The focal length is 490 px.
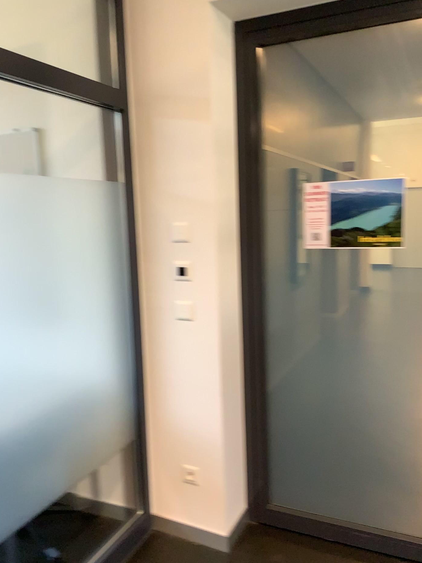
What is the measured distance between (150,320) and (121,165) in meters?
0.73

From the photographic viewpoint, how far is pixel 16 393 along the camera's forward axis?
173cm

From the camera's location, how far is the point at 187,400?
7.45 ft

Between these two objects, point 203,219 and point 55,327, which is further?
point 203,219

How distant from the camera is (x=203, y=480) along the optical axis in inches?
90.1

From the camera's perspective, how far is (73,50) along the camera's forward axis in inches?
88.3

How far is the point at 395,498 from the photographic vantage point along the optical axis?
2.67 meters

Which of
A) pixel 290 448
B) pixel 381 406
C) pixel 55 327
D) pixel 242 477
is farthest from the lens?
pixel 381 406

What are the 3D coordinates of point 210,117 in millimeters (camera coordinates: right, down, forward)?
(-3, -710, 2095)

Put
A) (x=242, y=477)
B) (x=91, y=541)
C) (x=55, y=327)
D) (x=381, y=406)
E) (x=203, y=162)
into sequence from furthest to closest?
1. (x=381, y=406)
2. (x=242, y=477)
3. (x=91, y=541)
4. (x=203, y=162)
5. (x=55, y=327)

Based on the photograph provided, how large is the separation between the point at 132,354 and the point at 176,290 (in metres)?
0.41

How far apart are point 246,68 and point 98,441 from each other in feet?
6.08

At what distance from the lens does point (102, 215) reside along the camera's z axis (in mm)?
2226

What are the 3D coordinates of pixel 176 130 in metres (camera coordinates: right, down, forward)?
(-0.15, -0.65, 2.10)

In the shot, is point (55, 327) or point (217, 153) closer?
point (55, 327)

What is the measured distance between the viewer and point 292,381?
4.45 meters

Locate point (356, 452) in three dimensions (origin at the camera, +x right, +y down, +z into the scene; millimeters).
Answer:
(942, 1109, 3181)

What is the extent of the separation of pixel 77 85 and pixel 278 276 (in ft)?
10.1

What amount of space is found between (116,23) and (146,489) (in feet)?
7.29

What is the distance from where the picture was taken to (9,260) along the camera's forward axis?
166cm

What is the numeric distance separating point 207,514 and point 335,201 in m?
1.56

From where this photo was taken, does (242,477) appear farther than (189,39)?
Yes

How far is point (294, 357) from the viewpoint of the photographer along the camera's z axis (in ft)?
16.4
